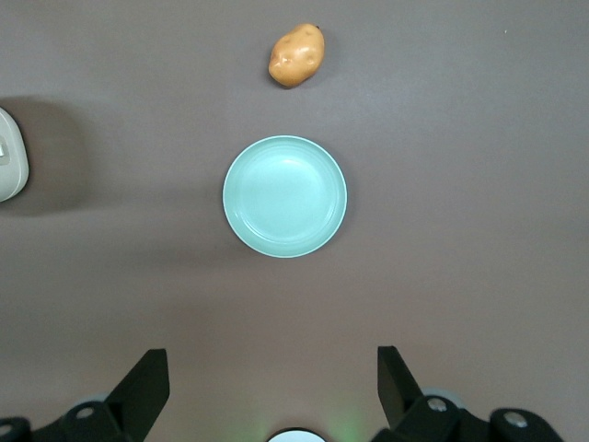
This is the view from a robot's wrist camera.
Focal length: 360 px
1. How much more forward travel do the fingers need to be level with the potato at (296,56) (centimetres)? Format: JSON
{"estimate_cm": 36.9}
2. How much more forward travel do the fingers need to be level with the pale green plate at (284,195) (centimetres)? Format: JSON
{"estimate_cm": 42.5}
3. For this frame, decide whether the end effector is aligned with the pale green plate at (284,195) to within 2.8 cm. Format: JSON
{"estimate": false}
